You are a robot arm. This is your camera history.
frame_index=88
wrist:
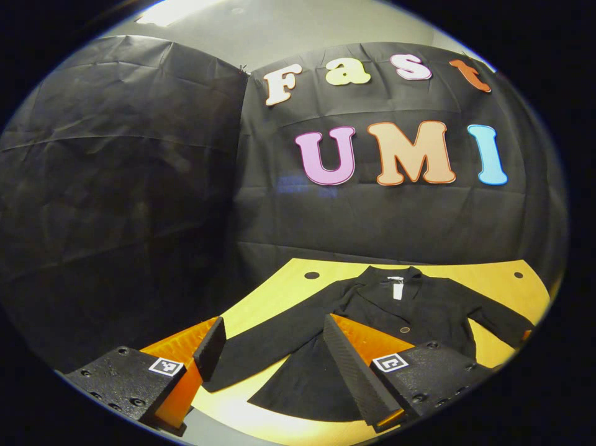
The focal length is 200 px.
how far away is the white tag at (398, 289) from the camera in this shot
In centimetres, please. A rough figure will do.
44cm
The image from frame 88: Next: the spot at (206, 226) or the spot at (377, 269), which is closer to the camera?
the spot at (377, 269)
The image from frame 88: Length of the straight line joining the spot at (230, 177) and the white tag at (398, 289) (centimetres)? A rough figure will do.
96cm
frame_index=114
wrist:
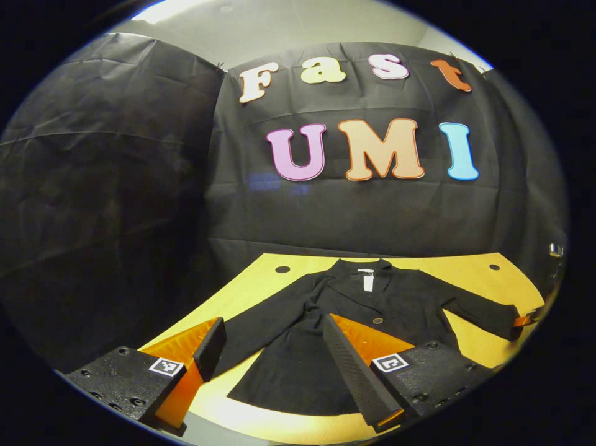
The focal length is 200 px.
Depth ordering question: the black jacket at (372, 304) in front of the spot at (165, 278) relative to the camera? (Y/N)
Y
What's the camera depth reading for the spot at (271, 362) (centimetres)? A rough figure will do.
25cm
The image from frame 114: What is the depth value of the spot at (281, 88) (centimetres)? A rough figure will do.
81cm
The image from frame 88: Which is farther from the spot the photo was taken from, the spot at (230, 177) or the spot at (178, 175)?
the spot at (230, 177)
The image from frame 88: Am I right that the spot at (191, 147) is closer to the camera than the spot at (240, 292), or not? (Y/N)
Y
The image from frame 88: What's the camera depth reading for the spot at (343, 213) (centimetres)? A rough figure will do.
87cm
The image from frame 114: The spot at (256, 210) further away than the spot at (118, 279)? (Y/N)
Y
